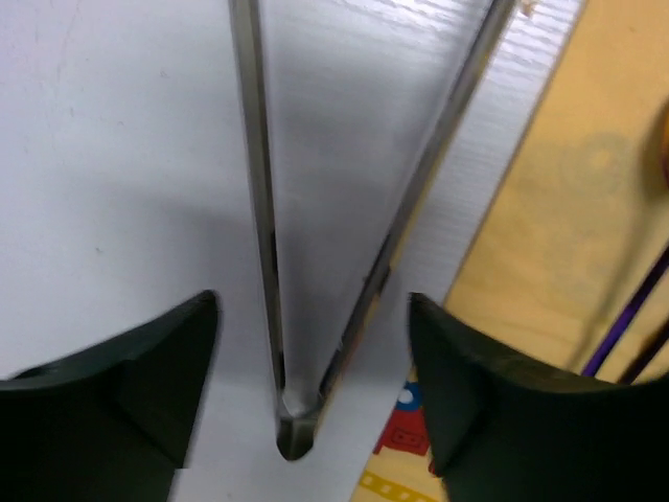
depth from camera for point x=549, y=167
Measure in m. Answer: 0.138 m
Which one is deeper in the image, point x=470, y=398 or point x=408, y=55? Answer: Point x=408, y=55
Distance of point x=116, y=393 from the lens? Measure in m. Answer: 0.081 m
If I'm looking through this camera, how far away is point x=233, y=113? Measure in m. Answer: 0.144 m
